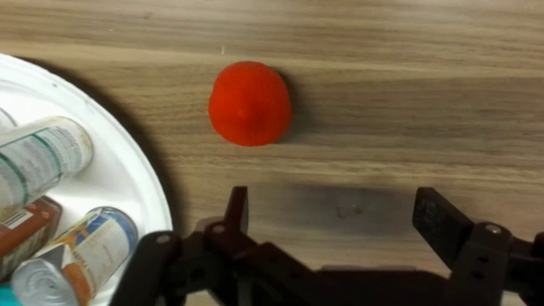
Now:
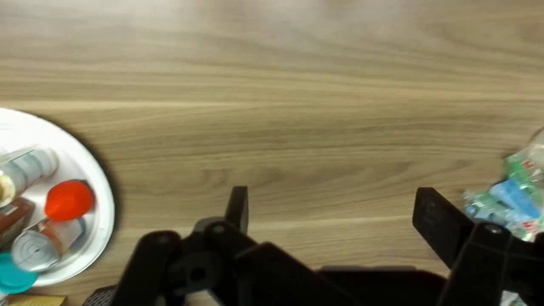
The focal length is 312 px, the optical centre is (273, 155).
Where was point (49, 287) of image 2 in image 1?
out of view
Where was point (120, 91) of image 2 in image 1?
[192, 30]
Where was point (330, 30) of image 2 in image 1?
out of view
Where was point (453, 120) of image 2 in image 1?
out of view
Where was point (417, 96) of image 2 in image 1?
out of view
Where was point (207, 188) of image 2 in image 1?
[324, 216]
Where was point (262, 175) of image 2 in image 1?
hidden
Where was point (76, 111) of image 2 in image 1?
[117, 65]
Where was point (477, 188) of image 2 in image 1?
out of view
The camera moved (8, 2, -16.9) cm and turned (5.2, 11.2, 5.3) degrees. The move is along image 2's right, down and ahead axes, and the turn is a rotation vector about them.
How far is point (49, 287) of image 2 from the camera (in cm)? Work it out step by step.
In image 1: out of view, so can't triangulate
Depth by eye ≈ 40.9 cm
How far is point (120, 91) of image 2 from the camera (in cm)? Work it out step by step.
In image 1: (192, 30)
Lens distortion: small
With the camera's turn undone = (192, 30) rotated by (-5.2, -11.2, -5.3) degrees = (116, 65)
Shift in y = 65 − 91 = -26 px
Pixels from centre = 65 − 155 = -90 px
Depth = (focal length × move down − pixels from centre × move ahead) / shift = (312 × 2 − (-90) × (-16.9)) / (-26) = (624 − 1521) / (-26) = -897 / (-26) = 34.5 cm
